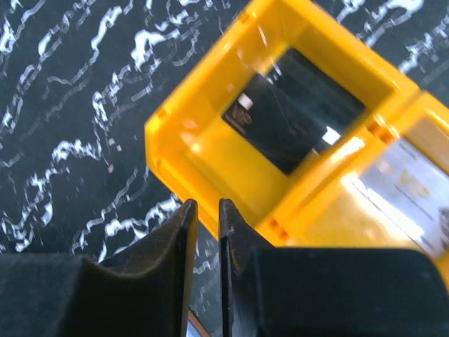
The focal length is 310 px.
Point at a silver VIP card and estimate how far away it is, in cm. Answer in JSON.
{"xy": [414, 193], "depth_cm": 24.8}
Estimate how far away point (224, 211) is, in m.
0.120
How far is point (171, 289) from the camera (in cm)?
7.6
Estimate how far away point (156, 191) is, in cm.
31.8
